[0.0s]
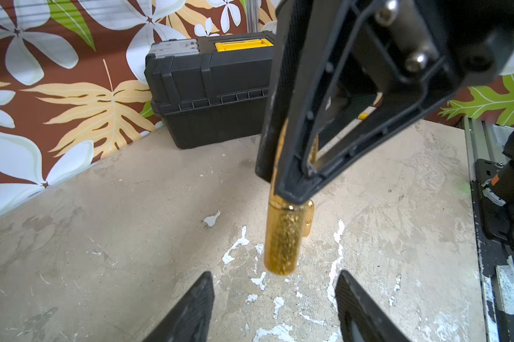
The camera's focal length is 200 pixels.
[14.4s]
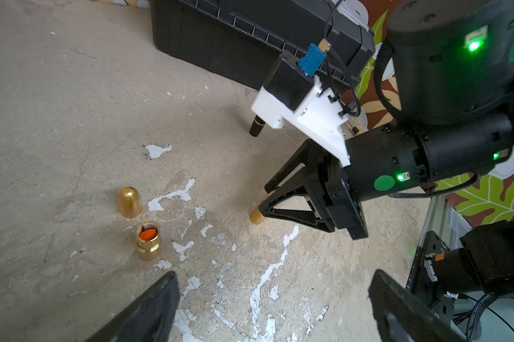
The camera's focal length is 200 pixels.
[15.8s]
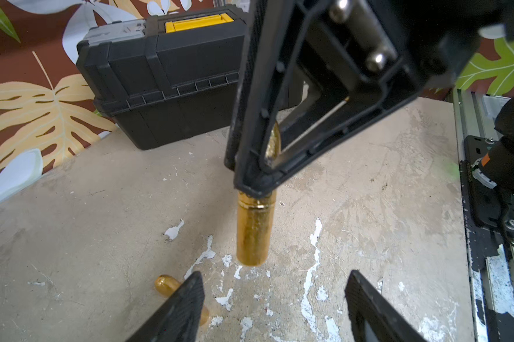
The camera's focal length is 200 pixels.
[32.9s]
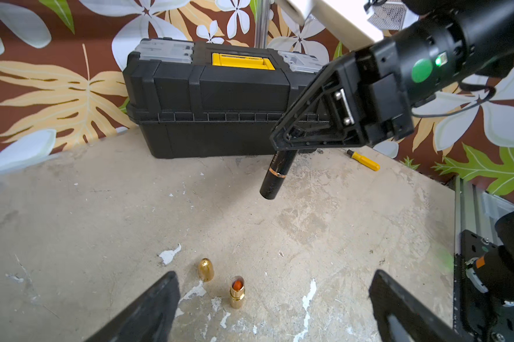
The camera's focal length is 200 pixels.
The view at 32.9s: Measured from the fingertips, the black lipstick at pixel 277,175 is 11.7 cm away.
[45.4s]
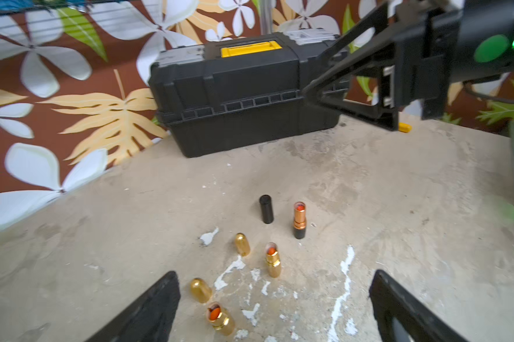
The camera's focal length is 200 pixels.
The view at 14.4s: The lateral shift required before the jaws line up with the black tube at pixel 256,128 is 3.6 cm to the left.
